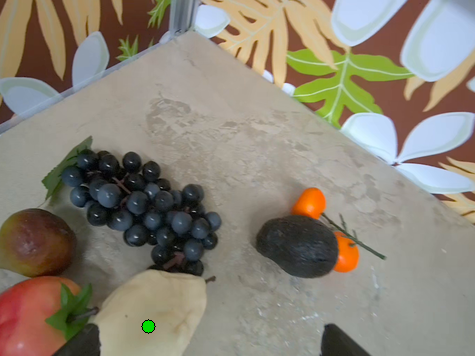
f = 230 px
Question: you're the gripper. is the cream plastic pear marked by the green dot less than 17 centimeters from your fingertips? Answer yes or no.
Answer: Yes

